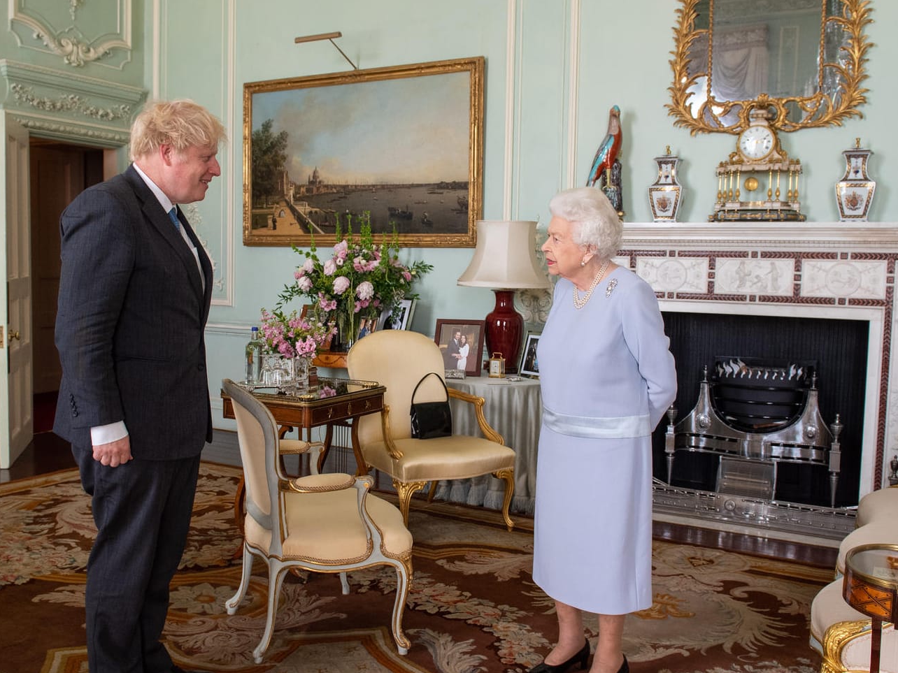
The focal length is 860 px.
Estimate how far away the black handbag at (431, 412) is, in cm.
448.8
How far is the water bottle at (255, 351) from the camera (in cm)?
420.7
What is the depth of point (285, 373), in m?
4.00
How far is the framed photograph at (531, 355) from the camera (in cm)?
537.5
